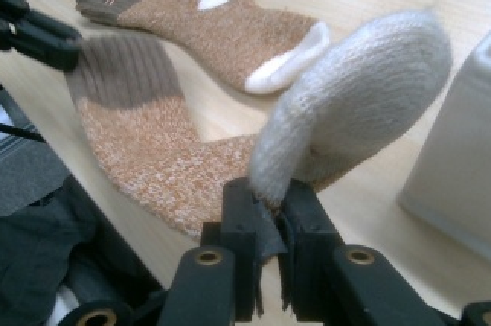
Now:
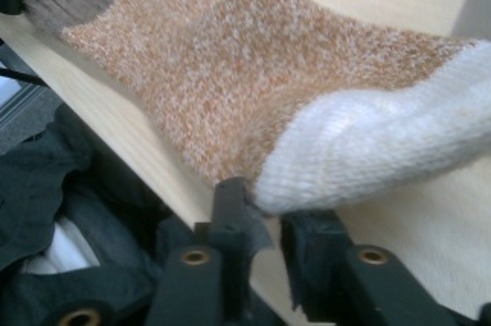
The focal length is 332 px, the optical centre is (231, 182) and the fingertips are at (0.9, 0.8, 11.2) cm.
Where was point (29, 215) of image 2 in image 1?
[33, 284]
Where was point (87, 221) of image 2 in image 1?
[86, 291]
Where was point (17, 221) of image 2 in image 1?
[21, 289]
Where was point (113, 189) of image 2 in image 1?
[112, 260]
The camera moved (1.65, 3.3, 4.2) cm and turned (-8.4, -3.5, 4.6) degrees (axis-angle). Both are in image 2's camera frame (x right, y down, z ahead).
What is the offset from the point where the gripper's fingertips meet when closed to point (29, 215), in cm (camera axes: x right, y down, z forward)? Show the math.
Match in image 1: (33, 284)
Lens distortion: small
Without the rotation = (33, 284) rotated by (8.4, 3.5, -4.6) degrees = (72, 244)
Parallax in x = 72 - 29 = 43 px
Pixels from centre = 72 - 231 = -159 px
Depth = (focal length * move right - pixels from centre * move ahead) / parallax = (332 * 1.65 - (-159) * 4.2) / 43 = (547.8 - (-667.8)) / 43 = 1215.6 / 43 = 28.3 cm
Right of the camera = (x - centre x) * depth / focal length = (29 - 231) * 28.3 / 332 = -17.2 cm
Down from the camera = (y - centre y) * depth / focal length = (215 - 182) * 28.3 / 332 = 2.8 cm
Offset = (right, down, depth) - fingertips = (-17.2, 2.8, 28.3) - (0.9, 0.8, 11.2) = (-18.1, 2.0, 17.1) cm
Would closing now pinch that exact spot? no
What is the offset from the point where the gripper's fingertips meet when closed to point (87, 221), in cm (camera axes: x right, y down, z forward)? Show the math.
Match in image 1: (86, 291)
Lens distortion: small
Without the rotation = (86, 291) rotated by (8.4, 3.5, -4.6) degrees = (121, 247)
Parallax in x = 121 - 87 = 34 px
Pixels from centre = 121 - 231 = -110 px
Depth = (focal length * move right - pixels from centre * move ahead) / parallax = (332 * 1.65 - (-110) * 4.2) / 34 = (547.8 - (-462)) / 34 = 1009.8 / 34 = 29.7 cm
Right of the camera = (x - centre x) * depth / focal length = (87 - 231) * 29.7 / 332 = -12.9 cm
Down from the camera = (y - centre y) * depth / focal length = (221 - 182) * 29.7 / 332 = 3.5 cm
Offset = (right, down, depth) - fingertips = (-12.9, 3.5, 29.7) - (0.9, 0.8, 11.2) = (-13.8, 2.7, 18.5) cm
Would closing now pinch that exact spot? no
